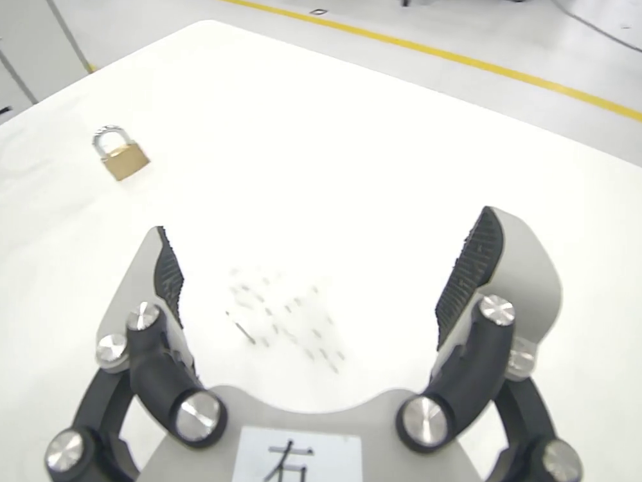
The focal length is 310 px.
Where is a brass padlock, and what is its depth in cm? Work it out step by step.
Position in the image: (126, 159)
Opposite edges: (103, 162), (131, 140)
Size in pixels = √((131 − 103)² + (162 − 140)²) = 36 px
Physical size ≈ 4.1 cm
Distance = focal length × physical size / size in pixels = 310 × 4.1 / 36 = 35.3 cm
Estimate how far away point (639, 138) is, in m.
1.344
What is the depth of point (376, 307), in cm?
24.0
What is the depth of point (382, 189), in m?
0.313
